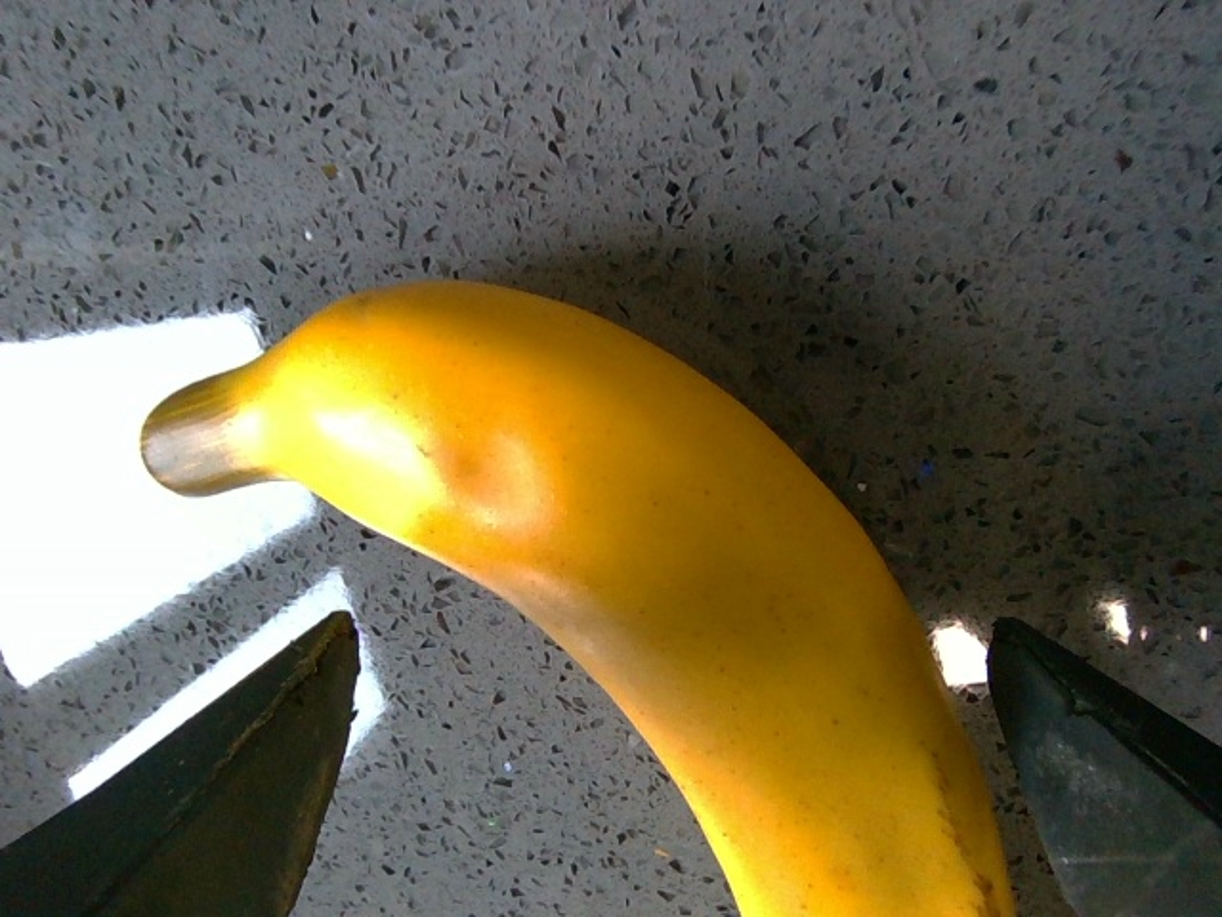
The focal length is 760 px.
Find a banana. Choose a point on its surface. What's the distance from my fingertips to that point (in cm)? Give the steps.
Where the fingertips would meet: at (670, 638), depth ≈ 10.0 cm
Banana: at (493, 428), depth ≈ 8.5 cm
Forward = object depth - fingertip depth = 8.5 - 10.0 = -1.5 cm
Right of the fingertips ≈ -2.1 cm
Down from the fingertips ≈ -2.7 cm
Distance = √(forward² + right² + down²) = √((-1.5)² + (-2.1)² + (-2.7)²) = 3.7 cm
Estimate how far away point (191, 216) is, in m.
0.124
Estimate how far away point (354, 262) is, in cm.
12.1
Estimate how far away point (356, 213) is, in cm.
11.9
